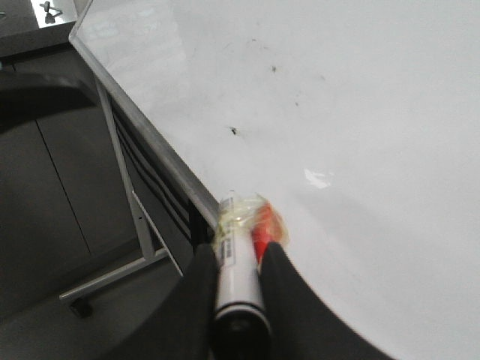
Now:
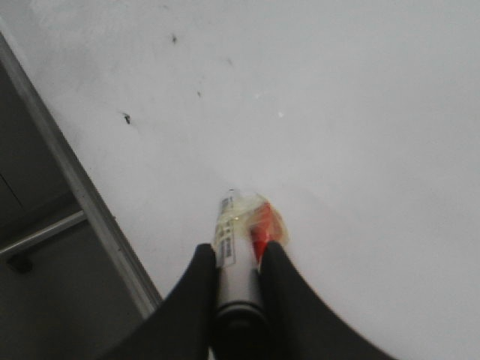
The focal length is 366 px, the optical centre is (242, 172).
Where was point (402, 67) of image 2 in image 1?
[464, 64]
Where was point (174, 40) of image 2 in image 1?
[274, 69]
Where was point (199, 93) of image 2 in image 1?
[296, 103]
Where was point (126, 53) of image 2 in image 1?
[232, 84]
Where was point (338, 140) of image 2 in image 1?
[418, 120]
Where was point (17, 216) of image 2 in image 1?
[85, 260]
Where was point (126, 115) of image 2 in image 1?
[232, 129]
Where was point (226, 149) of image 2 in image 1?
[321, 140]
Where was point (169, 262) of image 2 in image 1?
hidden
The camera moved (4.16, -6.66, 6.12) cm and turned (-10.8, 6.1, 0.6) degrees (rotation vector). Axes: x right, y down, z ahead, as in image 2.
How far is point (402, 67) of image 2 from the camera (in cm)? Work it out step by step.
In image 1: (464, 64)
Lens distortion: small
Without the rotation = (464, 64) rotated by (10.8, -6.1, -0.6) degrees = (426, -10)
Shift in y = -10 - 67 = -77 px
Pixels from centre = -10 - 172 = -182 px
Depth = (focal length · move down - pixels from centre · move ahead) / shift = (366 · (-6.66) - (-182) · 6.12) / (-77) = (-2437.56 - (-1113.84)) / (-77) = -1323.72 / (-77) = 17.2 cm
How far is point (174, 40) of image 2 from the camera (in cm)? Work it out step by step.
In image 1: (274, 69)
Lens distortion: small
Without the rotation = (274, 69) rotated by (10.8, -6.1, -0.6) degrees = (234, -10)
Shift in x = 234 - 174 = 60 px
Pixels from centre = 234 - 242 = -8 px
Depth = (focal length · move right - pixels from centre · move ahead) / shift = (366 · 4.16 - (-8) · 6.12) / 60 = (1522.56 - (-48.96)) / 60 = 1571.52 / 60 = 26.2 cm
